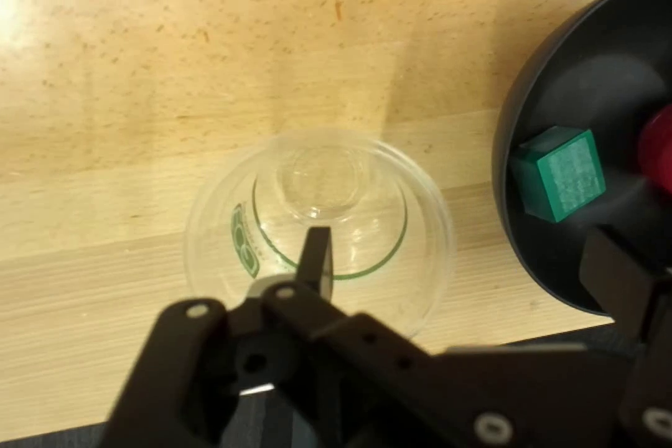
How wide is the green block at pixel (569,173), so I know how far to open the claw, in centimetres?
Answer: Approximately 4.4 centimetres.
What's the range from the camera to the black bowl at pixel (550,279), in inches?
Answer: Approximately 9.4 inches.
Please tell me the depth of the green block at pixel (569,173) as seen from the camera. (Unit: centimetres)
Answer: Approximately 24.6 centimetres.
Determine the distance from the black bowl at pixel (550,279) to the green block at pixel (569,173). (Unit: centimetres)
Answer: Approximately 5.8 centimetres.
